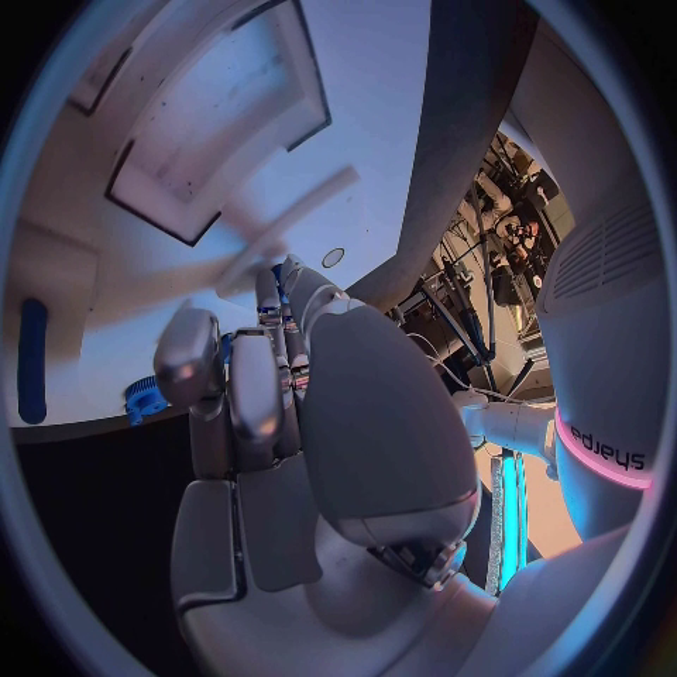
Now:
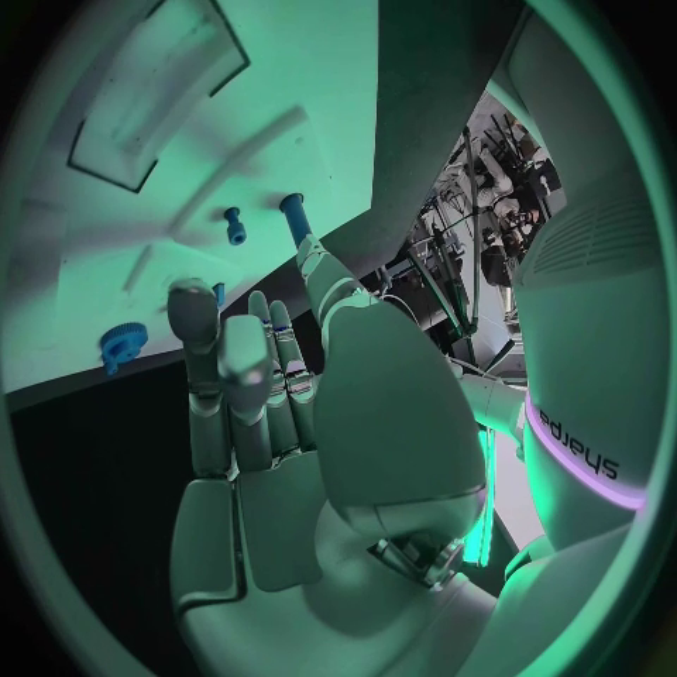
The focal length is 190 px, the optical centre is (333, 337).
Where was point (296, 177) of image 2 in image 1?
[342, 233]
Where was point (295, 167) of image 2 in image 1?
[341, 224]
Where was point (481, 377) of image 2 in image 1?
[505, 402]
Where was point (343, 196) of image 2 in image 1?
[375, 247]
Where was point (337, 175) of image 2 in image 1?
[374, 228]
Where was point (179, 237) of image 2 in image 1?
[223, 293]
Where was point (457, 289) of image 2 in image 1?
[473, 318]
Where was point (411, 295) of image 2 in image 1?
[426, 328]
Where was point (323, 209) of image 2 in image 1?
[357, 260]
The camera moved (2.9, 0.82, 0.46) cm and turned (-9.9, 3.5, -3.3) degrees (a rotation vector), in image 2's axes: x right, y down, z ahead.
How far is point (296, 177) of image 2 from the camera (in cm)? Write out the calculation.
In image 1: (342, 233)
Lens distortion: too large to triangulate
Depth by eye ≈ 11.9 cm
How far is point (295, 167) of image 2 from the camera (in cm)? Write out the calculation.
In image 1: (341, 224)
Lens distortion: too large to triangulate
Depth by eye ≈ 11.0 cm
